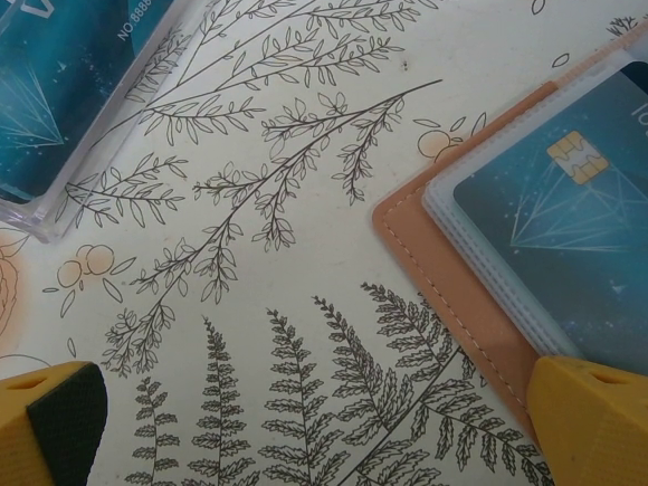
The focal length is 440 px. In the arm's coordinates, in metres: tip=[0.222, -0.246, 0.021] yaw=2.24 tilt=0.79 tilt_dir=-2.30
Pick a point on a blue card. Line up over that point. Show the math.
Blue card: pixel (54, 62)
Where the gripper would land: (326, 380)
Gap right in the image: about -0.072 m
Gap up in the image: about 0.086 m
Image right, in the arm's axes = (cos(yaw), sin(yaw)) = (cos(2.24), sin(2.24)) = (-0.620, 0.784)
Image up, in the arm's axes = (-sin(yaw), cos(yaw)) = (-0.784, -0.620)
Move = gap right * image right + gap up * image up = -0.072 * (-0.620, 0.784) + 0.086 * (-0.784, -0.620) = (-0.023, -0.110) m
Target = tip + move = (0.222, -0.246) + (-0.023, -0.110) = (0.199, -0.356) m
Distance to move = sqrt((-0.023)^2 + (-0.110)^2) = 0.112 m
Lined up before the move (within 0.02 m)? 0.112 >= 0.02, so no
